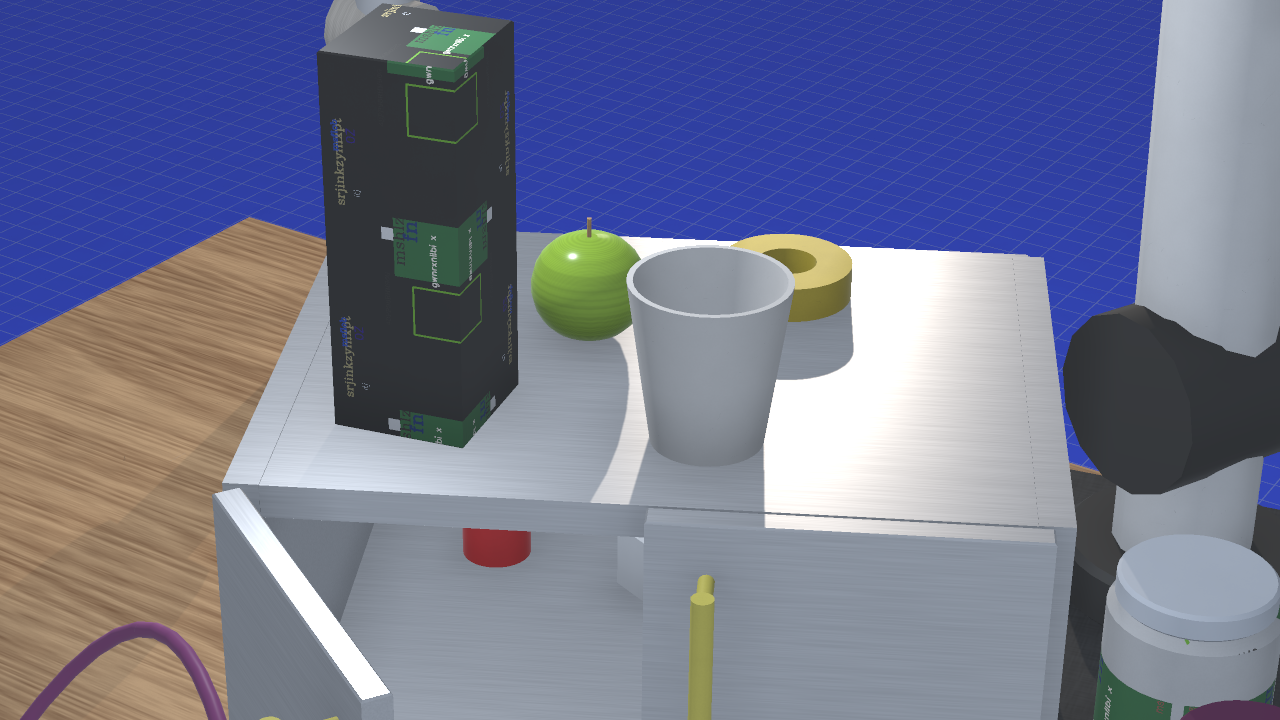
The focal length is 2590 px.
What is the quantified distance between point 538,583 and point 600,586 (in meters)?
0.04

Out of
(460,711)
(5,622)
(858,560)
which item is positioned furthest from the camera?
(5,622)

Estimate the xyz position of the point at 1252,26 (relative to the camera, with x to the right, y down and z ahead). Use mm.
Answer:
(309, -168, 1306)

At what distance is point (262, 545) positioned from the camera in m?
1.16

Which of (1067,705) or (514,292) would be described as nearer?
(514,292)

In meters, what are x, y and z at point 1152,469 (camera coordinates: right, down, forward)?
(0.278, 0.059, 1.405)

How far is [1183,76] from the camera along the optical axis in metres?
1.33

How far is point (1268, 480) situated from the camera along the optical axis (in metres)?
3.36

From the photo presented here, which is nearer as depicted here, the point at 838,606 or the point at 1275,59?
the point at 838,606

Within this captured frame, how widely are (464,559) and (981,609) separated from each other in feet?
1.30

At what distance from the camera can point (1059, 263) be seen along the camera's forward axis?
393.7cm

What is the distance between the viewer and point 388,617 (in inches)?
56.43

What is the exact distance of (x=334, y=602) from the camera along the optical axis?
55.47 inches

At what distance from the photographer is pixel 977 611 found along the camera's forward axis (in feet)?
3.89

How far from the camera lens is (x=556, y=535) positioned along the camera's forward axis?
4.962ft

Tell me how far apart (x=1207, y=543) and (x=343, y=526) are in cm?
46.4

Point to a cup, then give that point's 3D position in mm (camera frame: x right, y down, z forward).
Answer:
[709, 355], at (32, -2, 1187)

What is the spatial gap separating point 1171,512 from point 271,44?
3.50 m
